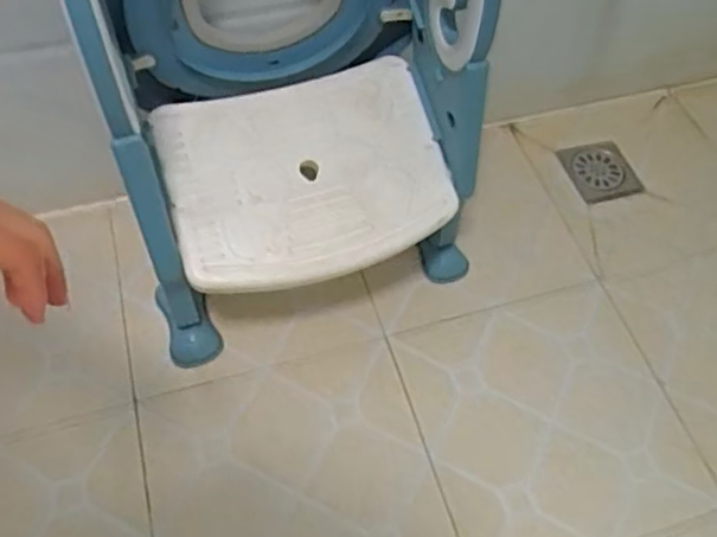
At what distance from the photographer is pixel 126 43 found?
695 mm

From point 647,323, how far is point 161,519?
62.0cm

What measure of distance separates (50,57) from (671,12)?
832 millimetres

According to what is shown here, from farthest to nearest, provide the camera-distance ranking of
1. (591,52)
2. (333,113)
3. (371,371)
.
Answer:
(591,52) > (371,371) > (333,113)

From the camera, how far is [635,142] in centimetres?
105.4

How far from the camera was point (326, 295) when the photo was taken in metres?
0.899

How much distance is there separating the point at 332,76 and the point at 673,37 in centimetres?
58.1

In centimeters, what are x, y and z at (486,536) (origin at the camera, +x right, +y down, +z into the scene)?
(13.6, 28.2, 76.1)

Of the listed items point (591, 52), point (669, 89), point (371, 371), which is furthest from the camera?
point (669, 89)

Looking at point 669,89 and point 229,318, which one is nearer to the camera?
point 229,318

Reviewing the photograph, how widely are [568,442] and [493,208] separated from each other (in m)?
0.321

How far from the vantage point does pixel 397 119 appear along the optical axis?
772mm

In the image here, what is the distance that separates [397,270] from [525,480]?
0.298 meters

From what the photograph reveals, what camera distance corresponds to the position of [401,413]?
32.32 inches

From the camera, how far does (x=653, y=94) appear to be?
1.106 m

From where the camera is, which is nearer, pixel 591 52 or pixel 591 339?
pixel 591 339

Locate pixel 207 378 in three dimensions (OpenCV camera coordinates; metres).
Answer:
(-0.177, 0.129, 0.844)

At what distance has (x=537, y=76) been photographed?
1.035 m

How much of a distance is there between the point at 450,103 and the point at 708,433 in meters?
0.484

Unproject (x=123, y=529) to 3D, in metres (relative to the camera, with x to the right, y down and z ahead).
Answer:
(-0.236, 0.261, 0.734)

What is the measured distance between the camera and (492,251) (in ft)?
3.055

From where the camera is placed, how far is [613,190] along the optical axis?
1012 millimetres

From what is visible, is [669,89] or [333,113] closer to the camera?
[333,113]
